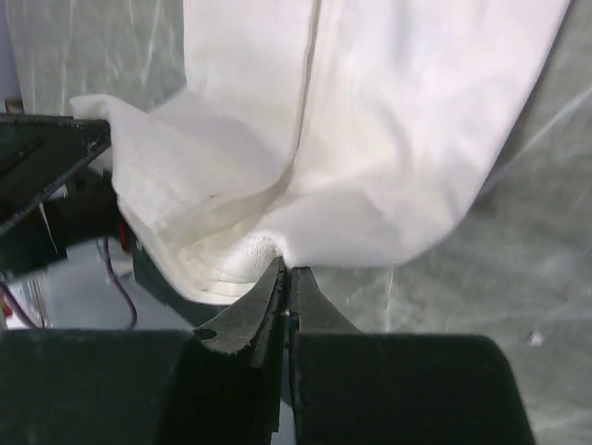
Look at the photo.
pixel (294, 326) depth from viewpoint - 81 mm
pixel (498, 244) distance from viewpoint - 197 mm
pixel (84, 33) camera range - 383 mm
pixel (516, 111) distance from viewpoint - 170 mm
